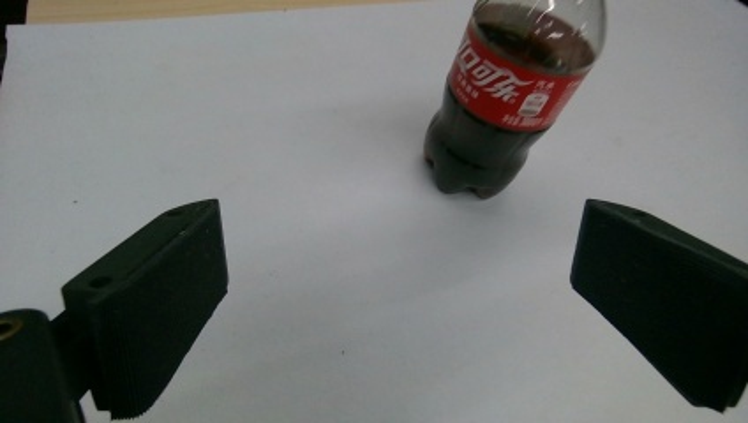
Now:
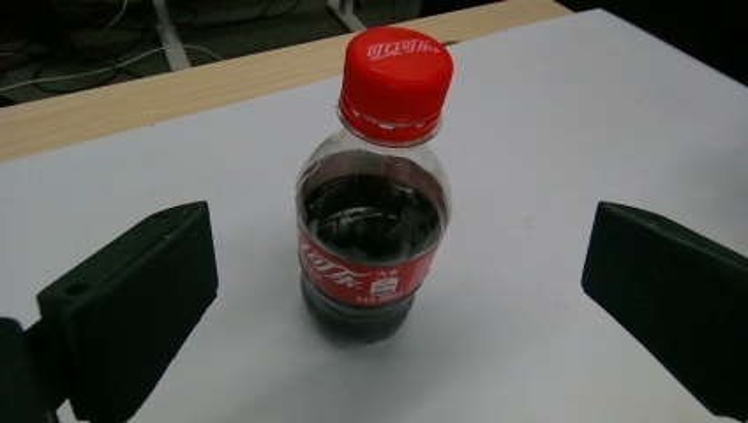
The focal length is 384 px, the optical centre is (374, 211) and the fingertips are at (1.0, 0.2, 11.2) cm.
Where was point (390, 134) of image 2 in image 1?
out of view
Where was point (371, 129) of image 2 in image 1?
out of view
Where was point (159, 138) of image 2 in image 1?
[293, 20]
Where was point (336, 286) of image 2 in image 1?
[490, 102]
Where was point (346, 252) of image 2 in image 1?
[517, 60]
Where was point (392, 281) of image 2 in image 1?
[543, 98]
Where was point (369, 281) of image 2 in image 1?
[526, 92]
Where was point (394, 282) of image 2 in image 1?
[543, 101]
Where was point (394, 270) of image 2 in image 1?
[551, 82]
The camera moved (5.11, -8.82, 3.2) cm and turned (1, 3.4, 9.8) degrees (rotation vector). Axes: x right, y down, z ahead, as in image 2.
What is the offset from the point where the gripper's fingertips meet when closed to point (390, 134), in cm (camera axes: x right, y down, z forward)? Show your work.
Match in image 1: out of view, so can't triangulate
Depth ≈ 12.2 cm
Right of the camera = (x − centre x) × depth ÷ focal length = (390 − 374) × 12.2 ÷ 384 = 0.5 cm
Down from the camera = (y − centre y) × depth ÷ focal length = (134 − 211) × 12.2 ÷ 384 = -2.4 cm
Offset = (right, down, depth) − fingertips = (0.5, -2.4, 12.2) − (1.0, 0.2, 11.2) = (-0.5, -2.6, 1.0) cm
Would the fingertips close on that exact spot? no
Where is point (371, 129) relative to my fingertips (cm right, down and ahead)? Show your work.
Match in image 1: out of view, so can't triangulate
Depth ≈ 12.3 cm
Right of the camera = (x − centre x) × depth ÷ focal length = (371 − 374) × 12.3 ÷ 384 = -0.1 cm
Down from the camera = (y − centre y) × depth ÷ focal length = (129 − 211) × 12.3 ÷ 384 = -2.6 cm
Offset = (right, down, depth) − fingertips = (-0.1, -2.6, 12.3) − (1.0, 0.2, 11.2) = (-1.1, -2.8, 1.1) cm
Would the fingertips close on that exact spot? no
